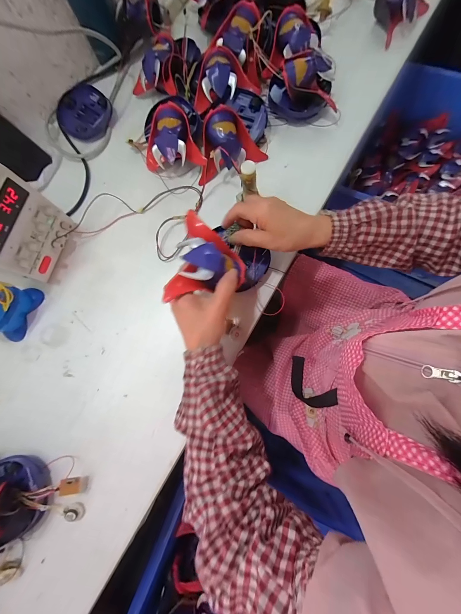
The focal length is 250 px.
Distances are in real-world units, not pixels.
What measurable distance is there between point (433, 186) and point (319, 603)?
842mm

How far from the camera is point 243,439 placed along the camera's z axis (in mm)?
274

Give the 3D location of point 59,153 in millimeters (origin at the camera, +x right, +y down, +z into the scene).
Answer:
(-342, -307, 501)

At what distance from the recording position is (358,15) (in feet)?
1.696

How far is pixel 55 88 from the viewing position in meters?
0.510

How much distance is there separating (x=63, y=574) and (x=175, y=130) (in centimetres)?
67.6

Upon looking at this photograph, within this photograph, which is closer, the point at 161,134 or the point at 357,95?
the point at 161,134

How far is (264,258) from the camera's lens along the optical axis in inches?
15.64

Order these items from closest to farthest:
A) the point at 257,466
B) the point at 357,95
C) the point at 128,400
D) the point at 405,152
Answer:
the point at 257,466, the point at 128,400, the point at 357,95, the point at 405,152

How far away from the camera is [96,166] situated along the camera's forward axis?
19.53 inches

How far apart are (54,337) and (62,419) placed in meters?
0.134

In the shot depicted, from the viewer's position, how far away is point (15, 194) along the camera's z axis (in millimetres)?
360

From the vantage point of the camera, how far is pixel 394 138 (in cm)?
72.2

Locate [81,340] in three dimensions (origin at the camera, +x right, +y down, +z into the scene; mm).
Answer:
(-253, 57, 423)

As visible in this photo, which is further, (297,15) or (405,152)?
(405,152)

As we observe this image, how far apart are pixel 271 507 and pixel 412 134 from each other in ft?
3.103

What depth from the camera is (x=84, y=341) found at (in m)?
0.422

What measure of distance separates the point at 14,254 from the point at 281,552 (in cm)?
49.7

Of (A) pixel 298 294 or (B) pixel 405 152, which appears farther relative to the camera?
(B) pixel 405 152

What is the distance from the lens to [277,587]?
19.1cm

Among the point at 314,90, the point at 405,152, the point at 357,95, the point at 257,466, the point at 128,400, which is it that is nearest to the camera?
the point at 257,466

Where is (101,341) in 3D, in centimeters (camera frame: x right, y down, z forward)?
(-21.5, 5.8, 41.8)

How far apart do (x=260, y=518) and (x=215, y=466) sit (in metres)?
0.062
